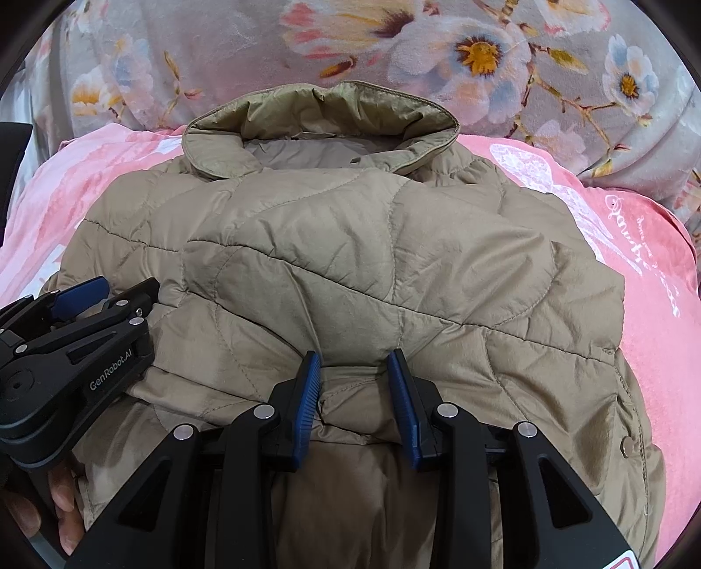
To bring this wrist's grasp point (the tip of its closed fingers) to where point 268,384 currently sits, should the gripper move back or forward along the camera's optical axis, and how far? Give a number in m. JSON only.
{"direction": "back", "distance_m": 0.027}

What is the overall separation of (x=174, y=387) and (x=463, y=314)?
0.431ft

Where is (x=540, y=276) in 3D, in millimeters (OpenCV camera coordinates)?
(95, -9, 113)

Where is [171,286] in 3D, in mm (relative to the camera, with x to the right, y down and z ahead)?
(-97, -5, 123)

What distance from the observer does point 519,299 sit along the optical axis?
0.111 m

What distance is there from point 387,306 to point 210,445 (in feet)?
0.288

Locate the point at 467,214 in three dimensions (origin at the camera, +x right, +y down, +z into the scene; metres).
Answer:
(0.060, -0.042, 0.128)

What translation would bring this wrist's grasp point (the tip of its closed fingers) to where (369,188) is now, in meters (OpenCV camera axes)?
(0.008, -0.091, 0.002)

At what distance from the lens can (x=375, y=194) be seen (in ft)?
0.426

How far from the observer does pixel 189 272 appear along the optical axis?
12.1 centimetres

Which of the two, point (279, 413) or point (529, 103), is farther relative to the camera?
point (529, 103)

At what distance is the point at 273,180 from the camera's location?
144 millimetres

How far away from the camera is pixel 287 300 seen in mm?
114

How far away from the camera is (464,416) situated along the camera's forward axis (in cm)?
6.9

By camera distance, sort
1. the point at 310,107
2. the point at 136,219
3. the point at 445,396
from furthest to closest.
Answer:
1. the point at 310,107
2. the point at 136,219
3. the point at 445,396

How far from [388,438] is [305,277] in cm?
7.5

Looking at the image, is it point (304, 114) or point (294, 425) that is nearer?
point (294, 425)

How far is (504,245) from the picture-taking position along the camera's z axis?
0.119 meters

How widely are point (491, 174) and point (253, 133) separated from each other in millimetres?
242

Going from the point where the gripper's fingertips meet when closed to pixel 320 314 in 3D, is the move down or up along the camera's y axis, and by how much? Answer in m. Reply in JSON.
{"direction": "up", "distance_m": 0.028}

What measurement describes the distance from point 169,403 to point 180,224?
0.376ft

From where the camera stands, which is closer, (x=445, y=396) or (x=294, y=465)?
(x=294, y=465)

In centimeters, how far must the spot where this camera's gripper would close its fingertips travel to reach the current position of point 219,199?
13.6

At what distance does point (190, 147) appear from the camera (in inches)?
7.77

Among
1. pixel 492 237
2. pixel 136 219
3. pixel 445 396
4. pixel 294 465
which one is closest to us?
pixel 294 465

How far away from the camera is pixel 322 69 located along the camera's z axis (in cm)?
27.1
